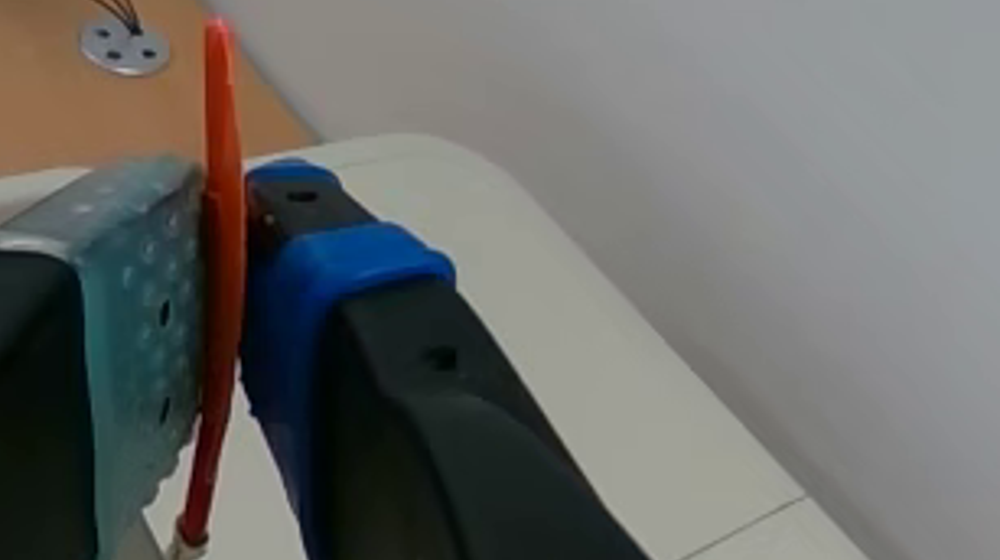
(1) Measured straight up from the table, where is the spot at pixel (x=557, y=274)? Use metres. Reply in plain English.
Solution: The spot at pixel (x=557, y=274) is 0.000 metres above the table.
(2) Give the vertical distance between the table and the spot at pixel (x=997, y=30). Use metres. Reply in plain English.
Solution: The spot at pixel (x=997, y=30) is 0.172 metres above the table.
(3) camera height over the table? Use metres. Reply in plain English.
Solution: The lens's height over the table is 0.398 metres.
